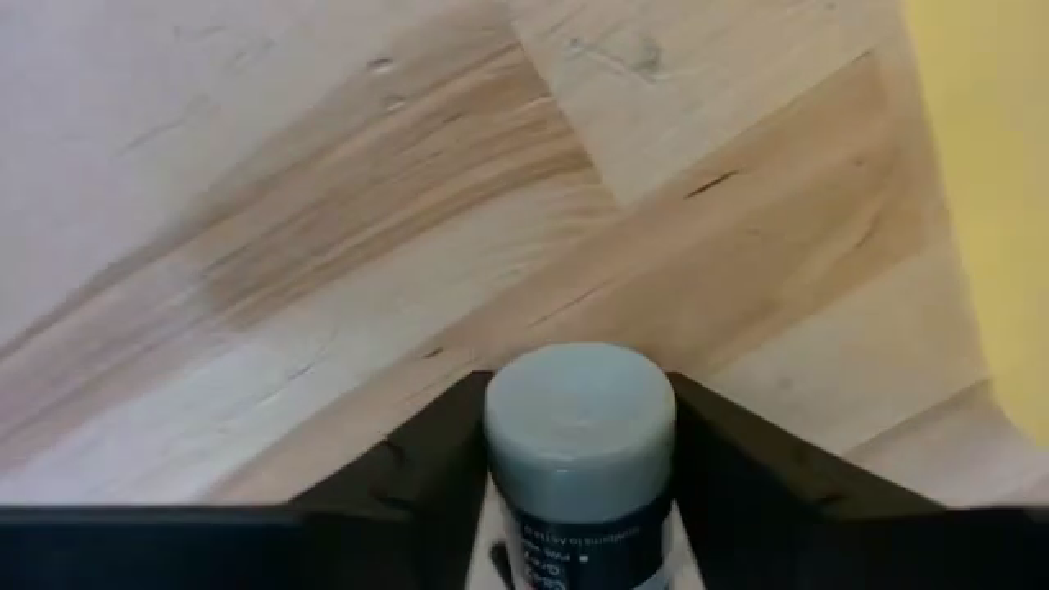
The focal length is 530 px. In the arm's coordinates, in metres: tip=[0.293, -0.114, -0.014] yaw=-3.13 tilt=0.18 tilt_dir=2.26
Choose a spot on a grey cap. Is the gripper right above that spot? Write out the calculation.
Grey cap: pixel (577, 430)
Where the gripper would land: (578, 392)
Offset right in the picture ≈ -0.006 m
Offset up in the picture ≈ 0.013 m, after correcting for the viewing angle (in raw pixels, the point is below the landing spot)
Picture right, in the arm's axes = (cos(yaw), sin(yaw)) = (cos(-3.13), sin(-3.13)) = (-1.000, -0.012)
Picture up, in the arm's axes = (-sin(yaw), cos(yaw)) = (0.012, -1.000)
Move = offset right × picture right + offset up × picture up = -0.006 × (-1.000, -0.012) + 0.013 × (0.012, -1.000) = (0.006, -0.013) m
Goal = tip + move = (0.293, -0.114) + (0.006, -0.013) = (0.299, -0.127) m
Distance to move = √(0.006² + (-0.013)²) = 0.014 m
Lined up (within 0.02 m)? 0.014 < 0.02, so yes
